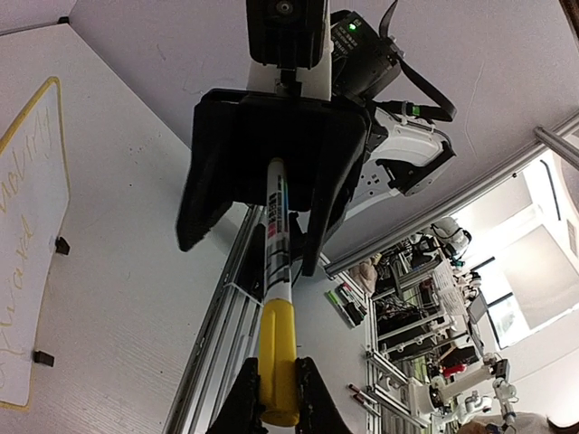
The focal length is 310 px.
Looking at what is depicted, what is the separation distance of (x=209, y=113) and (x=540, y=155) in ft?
2.70

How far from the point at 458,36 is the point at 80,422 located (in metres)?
0.92

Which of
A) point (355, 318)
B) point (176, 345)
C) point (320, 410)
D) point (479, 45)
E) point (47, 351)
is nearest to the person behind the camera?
point (320, 410)

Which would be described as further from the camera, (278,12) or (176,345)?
(176,345)

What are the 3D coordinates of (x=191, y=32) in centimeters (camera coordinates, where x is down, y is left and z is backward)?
(-40.9, 20.6, -60.2)

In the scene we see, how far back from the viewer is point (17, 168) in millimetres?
196

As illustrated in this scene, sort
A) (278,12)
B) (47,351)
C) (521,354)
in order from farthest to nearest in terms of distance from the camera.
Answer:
(521,354), (47,351), (278,12)

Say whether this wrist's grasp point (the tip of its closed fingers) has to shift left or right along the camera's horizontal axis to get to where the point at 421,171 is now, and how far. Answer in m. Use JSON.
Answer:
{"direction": "right", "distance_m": 0.214}

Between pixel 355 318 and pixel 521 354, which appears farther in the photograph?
pixel 521 354

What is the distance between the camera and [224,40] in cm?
60.5

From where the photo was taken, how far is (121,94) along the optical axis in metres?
0.61

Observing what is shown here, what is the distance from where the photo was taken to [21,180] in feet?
0.68

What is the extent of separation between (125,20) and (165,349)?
29.03 inches

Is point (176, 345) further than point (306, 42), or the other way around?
point (176, 345)

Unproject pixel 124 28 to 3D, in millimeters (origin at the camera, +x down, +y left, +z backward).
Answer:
(-456, 392, -606)

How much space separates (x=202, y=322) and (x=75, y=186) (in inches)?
12.30

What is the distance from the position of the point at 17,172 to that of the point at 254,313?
49.2 cm

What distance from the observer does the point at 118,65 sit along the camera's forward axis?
25.18 inches

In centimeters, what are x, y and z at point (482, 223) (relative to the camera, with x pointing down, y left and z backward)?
(19.8, -317.3, -416.2)

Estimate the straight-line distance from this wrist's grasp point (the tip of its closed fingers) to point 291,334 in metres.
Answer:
0.01

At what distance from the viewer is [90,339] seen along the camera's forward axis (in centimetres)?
32.9

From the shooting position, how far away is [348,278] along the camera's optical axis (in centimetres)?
100.1

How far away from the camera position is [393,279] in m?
2.34

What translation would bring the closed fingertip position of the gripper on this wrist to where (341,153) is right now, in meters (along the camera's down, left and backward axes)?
(-0.080, -0.029, -0.055)

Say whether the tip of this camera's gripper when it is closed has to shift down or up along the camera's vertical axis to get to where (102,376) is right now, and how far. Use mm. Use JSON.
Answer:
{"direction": "down", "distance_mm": 162}

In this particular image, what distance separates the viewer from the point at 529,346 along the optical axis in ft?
10.86

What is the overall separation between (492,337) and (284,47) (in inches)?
215.76
